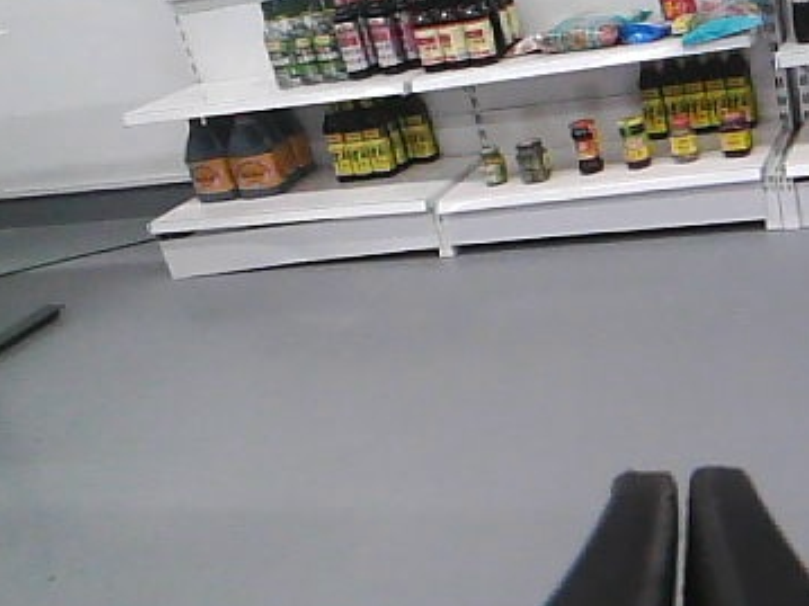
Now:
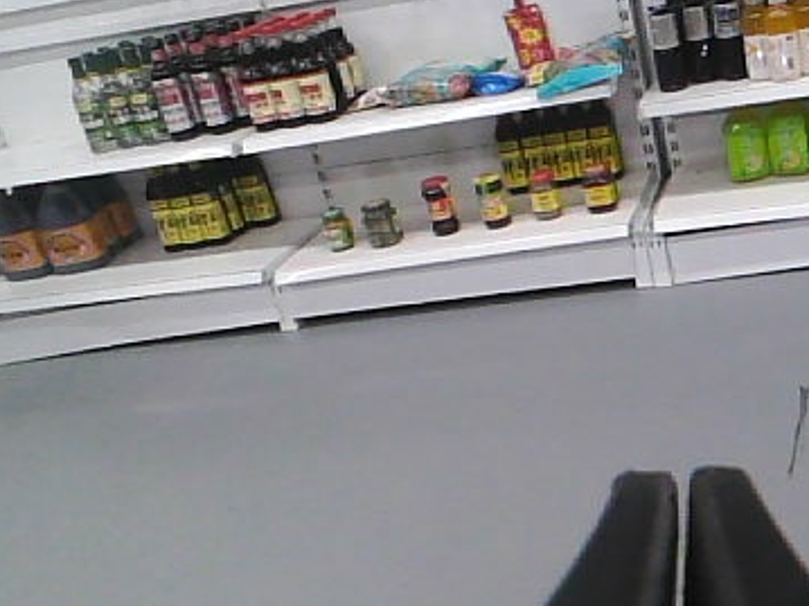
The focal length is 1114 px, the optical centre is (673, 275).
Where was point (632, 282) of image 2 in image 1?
[762, 224]
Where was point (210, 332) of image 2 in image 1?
[377, 254]
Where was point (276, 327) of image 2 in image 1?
[435, 253]
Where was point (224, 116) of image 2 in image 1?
[396, 57]
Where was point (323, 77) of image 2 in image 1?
[486, 24]
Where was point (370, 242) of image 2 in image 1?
[522, 177]
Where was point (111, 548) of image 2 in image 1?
[301, 430]
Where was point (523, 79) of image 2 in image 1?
[668, 29]
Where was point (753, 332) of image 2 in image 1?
out of view
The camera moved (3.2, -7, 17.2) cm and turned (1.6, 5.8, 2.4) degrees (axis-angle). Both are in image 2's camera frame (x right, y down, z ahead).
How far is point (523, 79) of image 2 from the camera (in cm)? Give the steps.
Same point in image 1: (668, 29)
Lens distortion: small
Corrected for the turn = (668, 29) rotated by (-1.6, -5.8, -2.4) degrees = (545, 63)
Parallax in x = 545 - 523 = 22 px
Pixels from centre = 545 - 673 = -128 px
Depth = (focal length × move right - pixels from centre × move ahead) / parallax = (1114 × 3.2 - (-128) × 17.2) / 22 = (3564.8 - (-2201.6)) / 22 = 5766.4 / 22 = 262.1 cm
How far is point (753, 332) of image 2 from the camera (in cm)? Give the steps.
Same point in image 1: out of view, so can't triangulate
Depth ≈ 225.4 cm
